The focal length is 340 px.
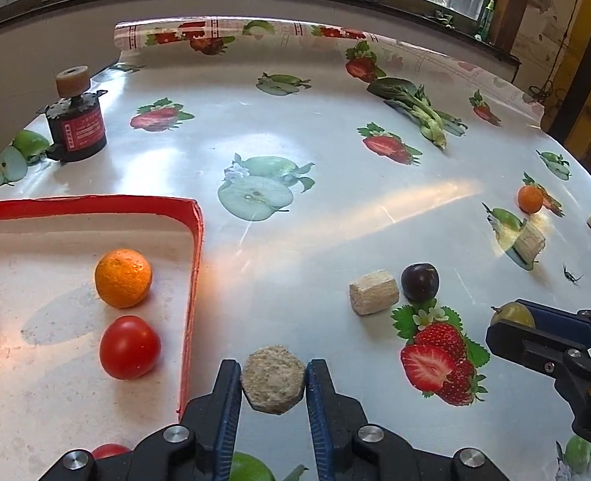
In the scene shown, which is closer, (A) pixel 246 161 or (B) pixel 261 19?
(A) pixel 246 161

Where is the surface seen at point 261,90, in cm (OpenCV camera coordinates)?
(-4.4, -21.2, 43.9)

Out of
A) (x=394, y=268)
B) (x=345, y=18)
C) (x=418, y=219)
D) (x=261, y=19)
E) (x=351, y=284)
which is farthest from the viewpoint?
(x=345, y=18)

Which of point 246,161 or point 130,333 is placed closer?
point 130,333

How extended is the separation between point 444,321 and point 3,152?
433 mm

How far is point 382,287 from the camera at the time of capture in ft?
0.66

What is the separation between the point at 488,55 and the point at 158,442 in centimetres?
157.6

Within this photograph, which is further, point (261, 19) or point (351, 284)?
point (261, 19)

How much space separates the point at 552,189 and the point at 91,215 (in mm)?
615

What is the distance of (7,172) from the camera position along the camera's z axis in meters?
0.24

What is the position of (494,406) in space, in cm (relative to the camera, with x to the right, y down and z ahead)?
(13.7, 10.5, 17.7)

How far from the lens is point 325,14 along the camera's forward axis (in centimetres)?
105.7

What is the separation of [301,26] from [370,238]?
1.243ft

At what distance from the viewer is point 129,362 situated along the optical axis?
14.2cm

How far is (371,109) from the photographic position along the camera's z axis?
45.2 cm

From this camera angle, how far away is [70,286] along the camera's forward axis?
185 mm

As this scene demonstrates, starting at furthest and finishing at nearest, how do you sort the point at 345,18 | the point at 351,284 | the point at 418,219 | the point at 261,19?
the point at 345,18 > the point at 261,19 > the point at 418,219 > the point at 351,284

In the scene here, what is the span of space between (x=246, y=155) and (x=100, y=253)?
0.539 feet

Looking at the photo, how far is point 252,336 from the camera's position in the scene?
189 millimetres

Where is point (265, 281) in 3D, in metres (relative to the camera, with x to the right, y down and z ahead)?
(-0.020, 0.026, 0.217)

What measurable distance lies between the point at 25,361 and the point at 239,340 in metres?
0.13

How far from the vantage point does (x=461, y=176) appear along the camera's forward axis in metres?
0.37

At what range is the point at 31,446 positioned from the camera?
11.1cm
